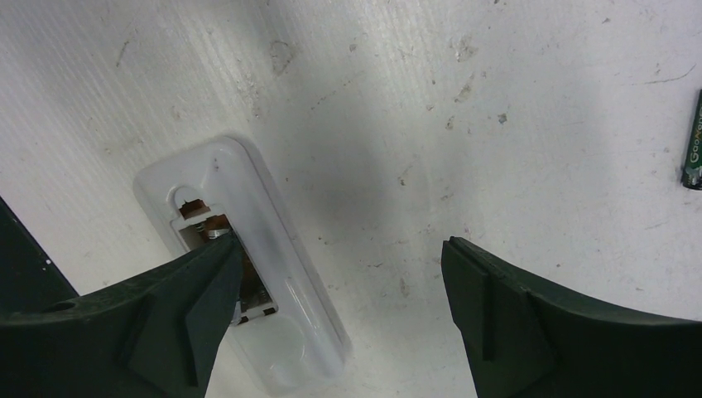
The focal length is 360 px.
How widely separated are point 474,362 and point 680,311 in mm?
154

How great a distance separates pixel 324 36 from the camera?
140 mm

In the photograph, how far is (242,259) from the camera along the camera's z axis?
153 mm

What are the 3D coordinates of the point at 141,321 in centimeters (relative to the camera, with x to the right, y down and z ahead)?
(-4.5, 2.7, 7.7)

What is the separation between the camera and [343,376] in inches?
7.96

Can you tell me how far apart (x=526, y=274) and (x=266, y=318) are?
4.38 inches

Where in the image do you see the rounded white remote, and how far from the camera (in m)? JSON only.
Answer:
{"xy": [294, 344], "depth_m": 0.167}

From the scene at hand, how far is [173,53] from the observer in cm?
14.2

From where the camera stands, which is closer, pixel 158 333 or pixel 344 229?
pixel 158 333

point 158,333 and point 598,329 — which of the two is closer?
point 598,329

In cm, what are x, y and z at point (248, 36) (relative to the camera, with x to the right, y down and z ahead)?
(-3.9, -6.3, 14.0)

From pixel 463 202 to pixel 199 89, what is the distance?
0.12m

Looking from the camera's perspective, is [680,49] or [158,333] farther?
[680,49]

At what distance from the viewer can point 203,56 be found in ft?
0.47

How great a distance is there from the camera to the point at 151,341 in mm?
81

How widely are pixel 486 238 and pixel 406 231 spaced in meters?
0.04

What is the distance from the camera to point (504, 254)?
0.17m

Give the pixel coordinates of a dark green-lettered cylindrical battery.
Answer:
(694, 141)

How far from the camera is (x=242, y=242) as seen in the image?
5.85 inches
